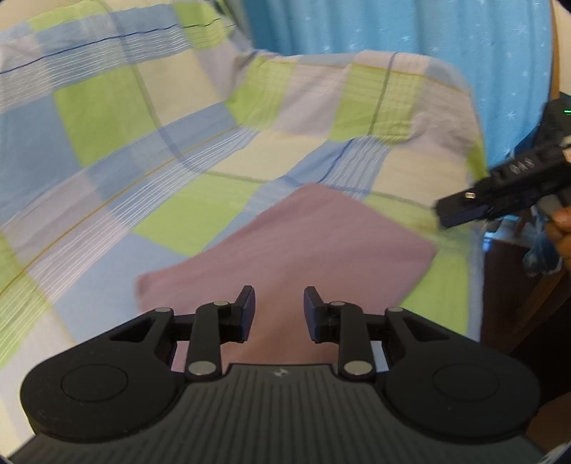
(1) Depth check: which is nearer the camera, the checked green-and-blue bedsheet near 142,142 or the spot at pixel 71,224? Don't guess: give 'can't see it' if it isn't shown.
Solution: The spot at pixel 71,224, by the look of it.
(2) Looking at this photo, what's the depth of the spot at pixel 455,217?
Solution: Roughly 8 inches.
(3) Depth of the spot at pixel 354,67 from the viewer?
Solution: The depth is 17 inches.
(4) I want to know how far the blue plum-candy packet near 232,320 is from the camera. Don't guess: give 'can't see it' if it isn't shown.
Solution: can't see it
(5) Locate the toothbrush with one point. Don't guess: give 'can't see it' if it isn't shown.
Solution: can't see it
